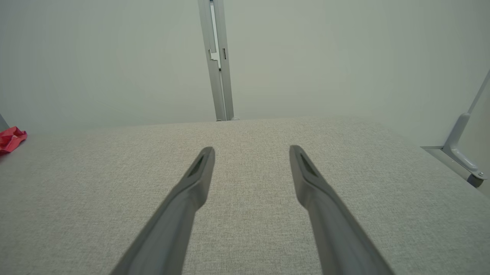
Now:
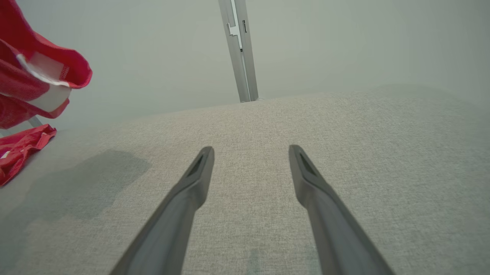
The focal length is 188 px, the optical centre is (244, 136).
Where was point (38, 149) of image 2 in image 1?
[8, 151]
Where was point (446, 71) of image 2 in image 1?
[394, 106]
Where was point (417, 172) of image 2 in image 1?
[344, 187]
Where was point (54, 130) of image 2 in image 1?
[24, 133]
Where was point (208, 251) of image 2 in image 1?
hidden
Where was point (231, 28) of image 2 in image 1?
[212, 54]
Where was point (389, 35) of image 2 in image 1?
[347, 74]
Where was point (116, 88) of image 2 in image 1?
[94, 97]
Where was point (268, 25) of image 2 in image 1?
[245, 55]
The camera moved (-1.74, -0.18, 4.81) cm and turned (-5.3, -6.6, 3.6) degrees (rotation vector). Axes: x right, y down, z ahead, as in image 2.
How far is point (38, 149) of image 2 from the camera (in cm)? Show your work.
In image 1: (8, 151)
Lens distortion: too large to triangulate
Depth by eye ≈ 39.3 cm
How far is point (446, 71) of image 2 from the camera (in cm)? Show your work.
In image 1: (394, 106)
Lens distortion: too large to triangulate
Depth by eye ≈ 61.1 cm
